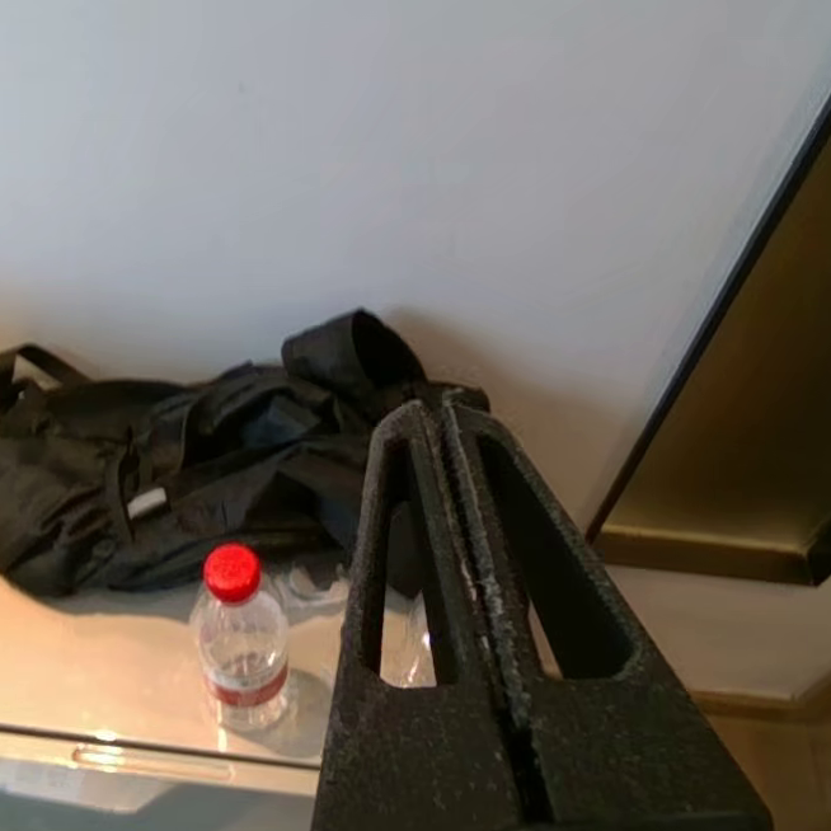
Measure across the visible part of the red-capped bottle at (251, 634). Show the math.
Physical size ≈ 6.2 cm
Opposite edges: (198, 647), (288, 625)
Size in the image = √((288 - 198)² + (647 - 625)²) = 93 px
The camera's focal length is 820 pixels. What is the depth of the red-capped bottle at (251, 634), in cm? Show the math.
Depth = focal length · physical size / size in the image = 820 · 6.2 / 93 = 54.7 cm
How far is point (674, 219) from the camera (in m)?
0.664
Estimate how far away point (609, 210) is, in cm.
66.3
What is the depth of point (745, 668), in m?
1.528
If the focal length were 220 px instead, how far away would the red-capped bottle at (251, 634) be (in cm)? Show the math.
Depth = focal length · physical size / size in the image = 220 · 6.2 / 93 = 14.7 cm
